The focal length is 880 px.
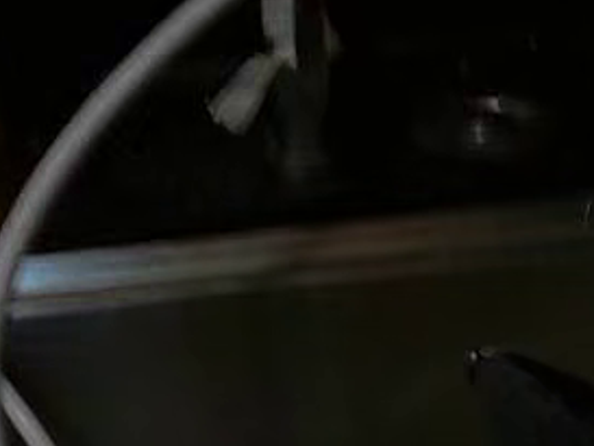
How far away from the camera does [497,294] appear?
0.41 m

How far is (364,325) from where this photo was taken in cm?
41.4

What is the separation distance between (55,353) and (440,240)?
184 mm

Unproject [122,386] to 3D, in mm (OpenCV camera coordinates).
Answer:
(-83, 78, 412)

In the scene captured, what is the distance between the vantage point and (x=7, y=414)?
0.31 meters

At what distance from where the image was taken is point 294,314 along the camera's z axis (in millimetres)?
406

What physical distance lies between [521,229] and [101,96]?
21.1cm

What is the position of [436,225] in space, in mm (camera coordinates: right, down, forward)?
(62, 1, 418)

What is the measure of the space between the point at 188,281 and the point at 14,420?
0.12 metres

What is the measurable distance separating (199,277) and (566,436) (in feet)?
1.04

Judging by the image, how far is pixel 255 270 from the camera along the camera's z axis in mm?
399

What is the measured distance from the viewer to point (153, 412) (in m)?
0.42

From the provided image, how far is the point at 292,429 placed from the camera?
442 mm

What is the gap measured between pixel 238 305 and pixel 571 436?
0.32 metres

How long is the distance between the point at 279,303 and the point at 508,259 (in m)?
0.10

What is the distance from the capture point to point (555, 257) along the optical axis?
41.2cm

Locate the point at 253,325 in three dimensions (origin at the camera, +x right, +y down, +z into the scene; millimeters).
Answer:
(-21, 47, 406)

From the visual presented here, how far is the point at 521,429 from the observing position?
99 mm
